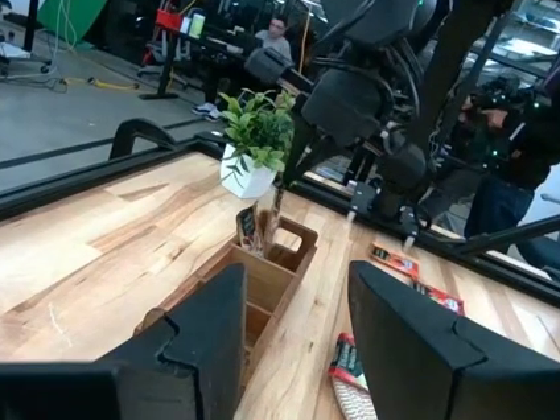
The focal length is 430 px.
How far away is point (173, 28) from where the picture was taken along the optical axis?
3.69m

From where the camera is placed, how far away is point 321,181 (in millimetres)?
834

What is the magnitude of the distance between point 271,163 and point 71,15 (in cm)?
351.5

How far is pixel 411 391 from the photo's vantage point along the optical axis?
73 millimetres

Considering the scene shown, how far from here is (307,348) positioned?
0.39 metres

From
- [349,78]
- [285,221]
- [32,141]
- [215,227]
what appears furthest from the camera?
[32,141]

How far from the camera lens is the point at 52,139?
8.871ft

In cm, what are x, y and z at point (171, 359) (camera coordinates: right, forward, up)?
(-1.5, 6.0, -2.1)

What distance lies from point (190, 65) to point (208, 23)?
1.553ft

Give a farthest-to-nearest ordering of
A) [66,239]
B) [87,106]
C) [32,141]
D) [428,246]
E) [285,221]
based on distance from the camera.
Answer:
[87,106] > [32,141] > [428,246] > [285,221] > [66,239]

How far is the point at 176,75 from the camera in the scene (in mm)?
4305

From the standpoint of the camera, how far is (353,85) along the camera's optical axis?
328 mm

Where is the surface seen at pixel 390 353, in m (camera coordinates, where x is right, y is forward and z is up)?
(0.020, 0.080, -0.027)

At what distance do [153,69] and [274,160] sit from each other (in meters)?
3.90

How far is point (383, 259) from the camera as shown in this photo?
0.64 meters

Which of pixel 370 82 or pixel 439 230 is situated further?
pixel 439 230

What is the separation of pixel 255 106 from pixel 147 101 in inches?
148.80

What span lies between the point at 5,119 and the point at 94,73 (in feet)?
5.41

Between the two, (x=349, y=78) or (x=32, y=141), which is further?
(x=32, y=141)

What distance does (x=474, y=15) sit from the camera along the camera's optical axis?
0.51 meters

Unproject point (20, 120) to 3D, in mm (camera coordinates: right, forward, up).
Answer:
(-1753, 2798, 602)

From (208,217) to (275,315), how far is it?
256 mm

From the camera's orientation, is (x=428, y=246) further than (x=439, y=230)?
No
